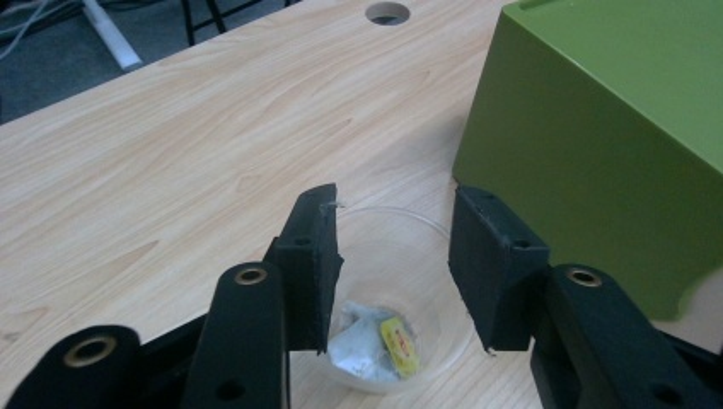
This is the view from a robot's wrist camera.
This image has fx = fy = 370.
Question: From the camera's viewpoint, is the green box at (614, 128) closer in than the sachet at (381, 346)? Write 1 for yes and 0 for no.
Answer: 1

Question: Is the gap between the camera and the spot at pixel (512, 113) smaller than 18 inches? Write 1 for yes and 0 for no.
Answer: 1

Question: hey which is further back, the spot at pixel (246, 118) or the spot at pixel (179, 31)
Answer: The spot at pixel (179, 31).

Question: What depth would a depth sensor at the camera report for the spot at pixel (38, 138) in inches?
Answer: ~12.4 inches.

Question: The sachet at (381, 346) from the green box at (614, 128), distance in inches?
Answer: ~6.2 inches.

